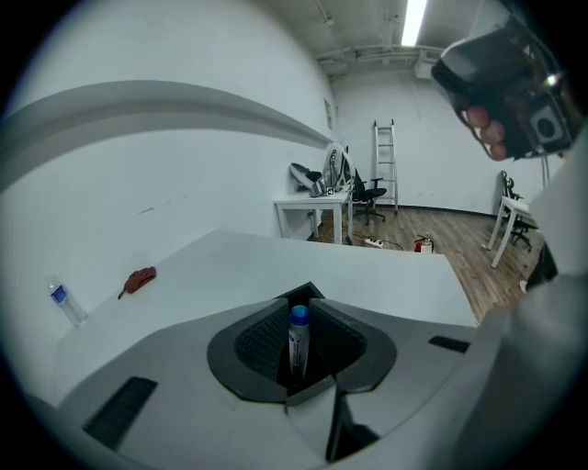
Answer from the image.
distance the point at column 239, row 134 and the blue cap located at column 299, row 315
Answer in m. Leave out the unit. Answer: 1.0
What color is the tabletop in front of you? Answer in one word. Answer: White
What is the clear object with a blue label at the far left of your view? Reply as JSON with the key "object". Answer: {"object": "plastic bottle"}
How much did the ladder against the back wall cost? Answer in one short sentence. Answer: I can't tell what the ladder cost from what I see.
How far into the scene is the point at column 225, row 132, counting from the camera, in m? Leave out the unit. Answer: 0.6
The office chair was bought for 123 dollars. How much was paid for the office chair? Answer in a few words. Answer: 123 dollars
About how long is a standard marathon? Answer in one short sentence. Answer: A standard marathon is about 42.2 kilometers long.
